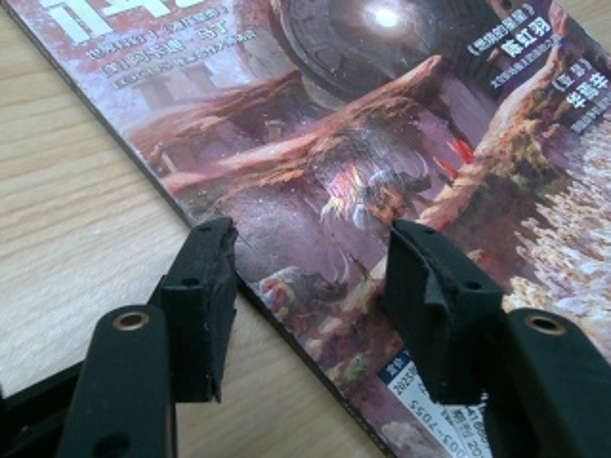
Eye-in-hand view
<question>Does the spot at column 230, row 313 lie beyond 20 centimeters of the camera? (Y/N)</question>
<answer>N.</answer>
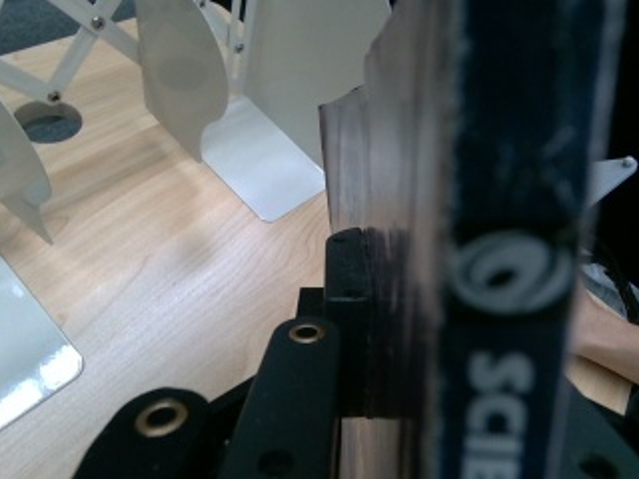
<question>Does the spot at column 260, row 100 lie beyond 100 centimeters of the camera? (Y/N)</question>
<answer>N.</answer>
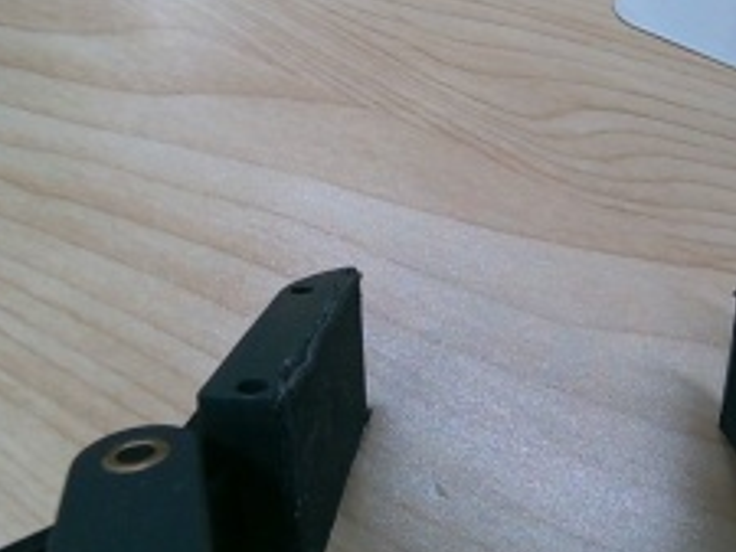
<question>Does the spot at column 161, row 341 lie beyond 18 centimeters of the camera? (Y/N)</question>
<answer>N.</answer>
